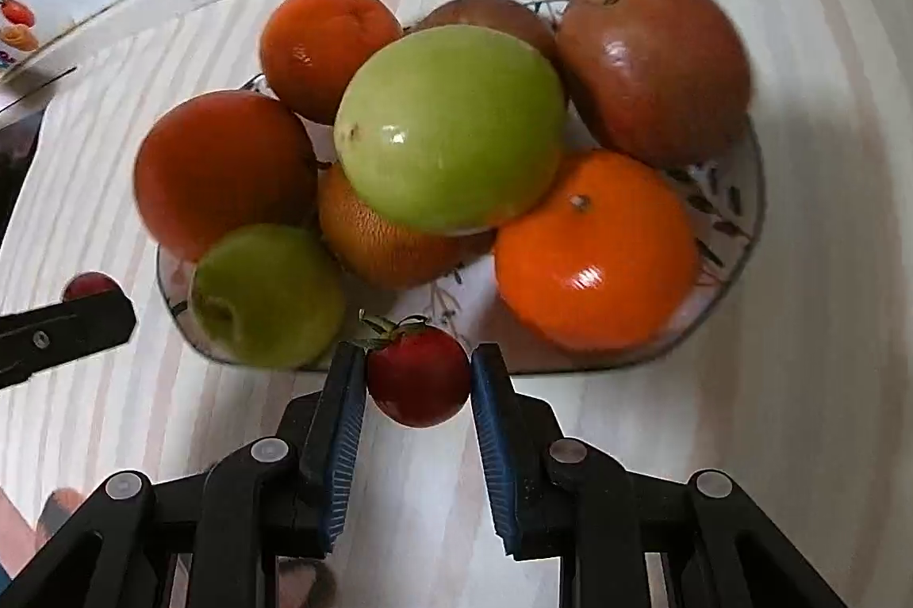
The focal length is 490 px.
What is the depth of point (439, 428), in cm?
17.9
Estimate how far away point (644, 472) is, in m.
0.144
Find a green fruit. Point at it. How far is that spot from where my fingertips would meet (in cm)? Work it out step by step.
Where the fingertips would meet: pixel (420, 368), depth ~ 12.9 cm
Green fruit: pixel (452, 121), depth ~ 10.7 cm
Ahead = object depth - fingertip depth = 10.7 - 12.9 = -2.2 cm
Right of the fingertips ~ 0.7 cm
Down from the fingertips ~ -6.1 cm
Total distance = sqrt(ahead**2 + right**2 + down**2) = sqrt((-2.2)**2 + 0.7**2 + (-6.1)**2) = 6.5 cm
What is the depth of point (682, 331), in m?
0.132
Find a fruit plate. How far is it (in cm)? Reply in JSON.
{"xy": [721, 193], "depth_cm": 14.9}
